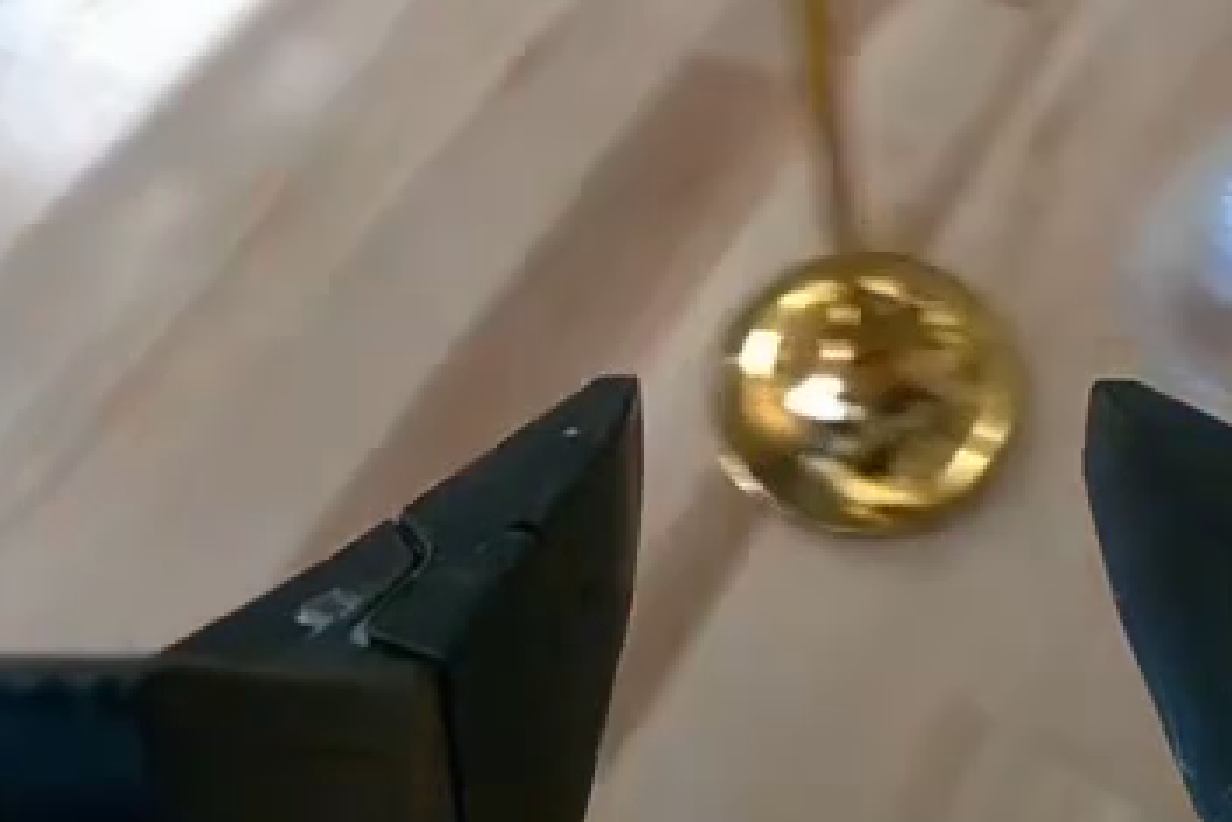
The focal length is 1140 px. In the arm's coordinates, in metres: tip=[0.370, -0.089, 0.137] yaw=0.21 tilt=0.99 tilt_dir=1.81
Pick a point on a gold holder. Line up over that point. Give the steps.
Gold holder: pixel (869, 376)
Spot straight below the gripper: (841, 760)
Gap right in the picture: about 0.009 m
Gap up in the picture: about 0.075 m
Picture right, in the arm's axes = (cos(yaw), sin(yaw)) = (cos(0.21), sin(0.21)) = (0.978, 0.208)
Picture up, in the arm's axes = (-sin(yaw), cos(yaw)) = (-0.208, 0.978)
Move = gap right * picture right + gap up * picture up = 0.009 * (0.978, 0.208) + 0.075 * (-0.208, 0.978) = (-0.007, 0.075) m
New position = tip + move = (0.370, -0.089) + (-0.007, 0.075) = (0.363, -0.014) m
Distance to move = sqrt((-0.007)^2 + 0.075^2) = 0.075 m
Lined up before the move (within 0.02 m)? 0.075 >= 0.02, so no
